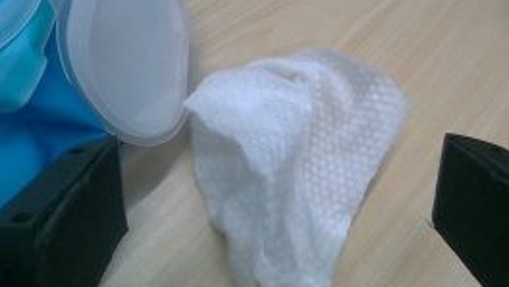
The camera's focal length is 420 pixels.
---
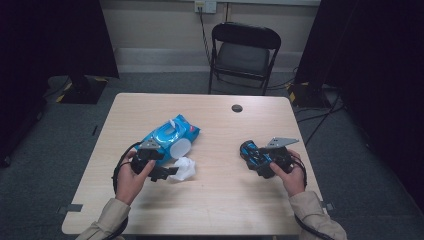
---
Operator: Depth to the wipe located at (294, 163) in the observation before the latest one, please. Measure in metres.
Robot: ~0.144 metres
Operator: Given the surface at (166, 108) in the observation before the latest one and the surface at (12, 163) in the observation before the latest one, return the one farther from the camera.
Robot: the surface at (166, 108) in the observation before the latest one
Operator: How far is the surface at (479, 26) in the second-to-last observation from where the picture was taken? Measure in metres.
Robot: ~0.256 metres
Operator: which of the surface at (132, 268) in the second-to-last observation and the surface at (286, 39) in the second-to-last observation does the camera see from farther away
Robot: the surface at (286, 39) in the second-to-last observation
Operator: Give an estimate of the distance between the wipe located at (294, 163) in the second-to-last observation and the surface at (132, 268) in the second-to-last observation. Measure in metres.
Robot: ~0.071 metres
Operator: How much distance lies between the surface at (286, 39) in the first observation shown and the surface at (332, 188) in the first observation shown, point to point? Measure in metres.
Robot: ~0.089 metres
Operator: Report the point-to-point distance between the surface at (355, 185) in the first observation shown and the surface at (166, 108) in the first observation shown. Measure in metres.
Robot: ~0.079 metres
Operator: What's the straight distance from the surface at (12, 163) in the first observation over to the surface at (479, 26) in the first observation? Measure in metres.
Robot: ~0.259 metres
